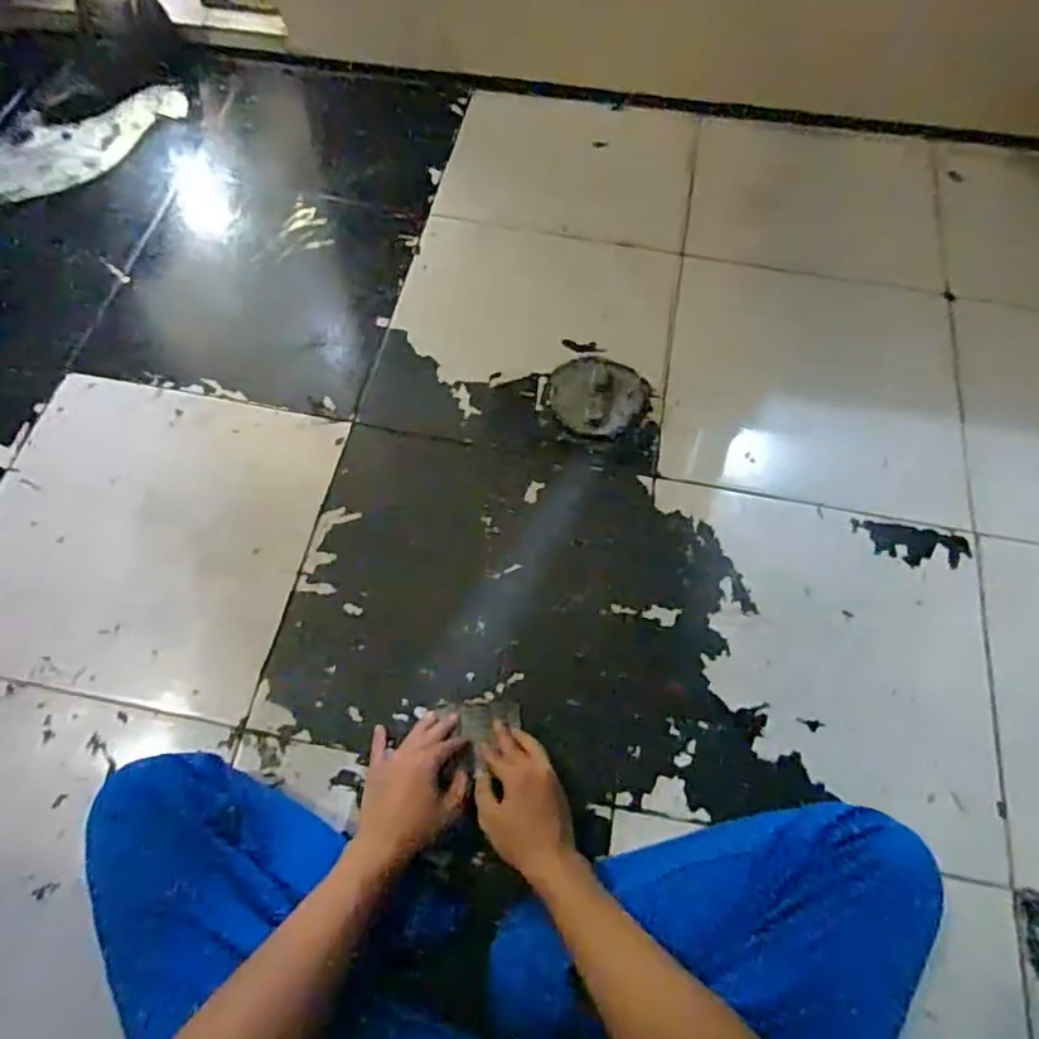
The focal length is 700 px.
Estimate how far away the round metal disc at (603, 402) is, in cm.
93.8
